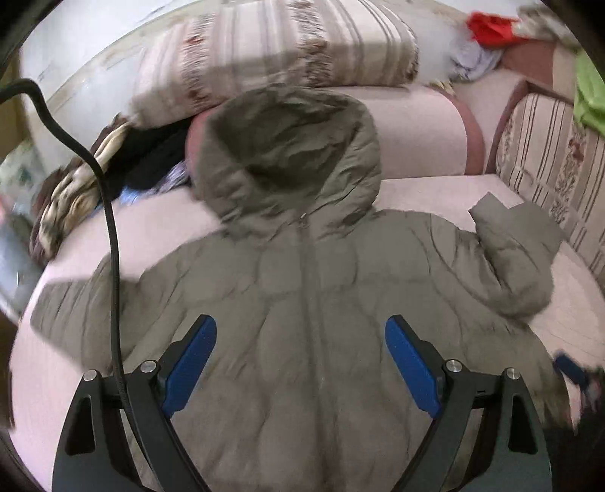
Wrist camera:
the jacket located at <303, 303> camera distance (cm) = 24.0
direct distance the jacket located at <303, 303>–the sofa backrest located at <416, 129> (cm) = 48.3
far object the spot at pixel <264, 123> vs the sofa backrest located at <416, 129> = sofa backrest located at <416, 129>
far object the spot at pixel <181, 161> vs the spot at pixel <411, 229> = spot at pixel <181, 161>
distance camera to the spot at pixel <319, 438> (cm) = 13.5
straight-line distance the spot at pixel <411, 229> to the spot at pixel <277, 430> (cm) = 29.1
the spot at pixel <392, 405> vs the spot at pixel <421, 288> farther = spot at pixel <421, 288>
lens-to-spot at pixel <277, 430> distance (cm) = 14.2
